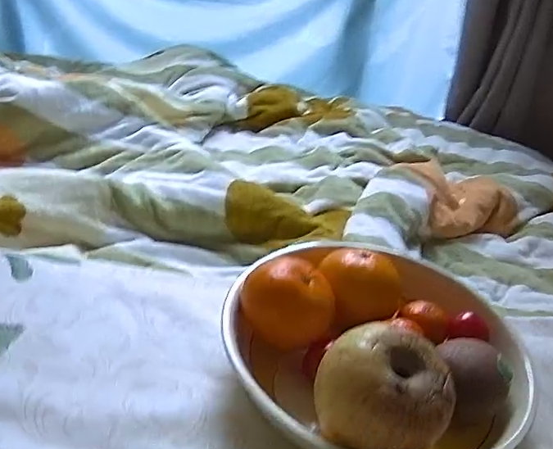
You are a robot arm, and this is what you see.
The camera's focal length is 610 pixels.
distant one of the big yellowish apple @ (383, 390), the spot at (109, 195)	spot at (109, 195)
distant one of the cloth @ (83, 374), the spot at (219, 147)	spot at (219, 147)
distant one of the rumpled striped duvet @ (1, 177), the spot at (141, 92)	spot at (141, 92)
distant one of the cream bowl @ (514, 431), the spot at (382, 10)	spot at (382, 10)
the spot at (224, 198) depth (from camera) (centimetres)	80.3
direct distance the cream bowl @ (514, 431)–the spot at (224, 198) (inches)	21.9
